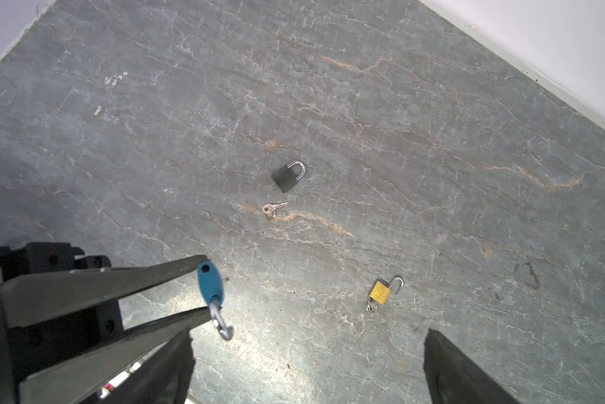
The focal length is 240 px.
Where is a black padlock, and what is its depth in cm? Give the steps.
Pixel: (287, 176)
Edges: (276, 184), (304, 164)
Apparent span = √((304 − 276)² + (184 − 164)²) = 34 px
Physical span ≈ 5.5 cm
Depth = focal length × physical span ÷ apparent span = 240 × 5.5 ÷ 34 = 38.8 cm
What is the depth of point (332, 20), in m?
0.427
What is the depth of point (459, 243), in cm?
39.1
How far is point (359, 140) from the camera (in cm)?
40.1
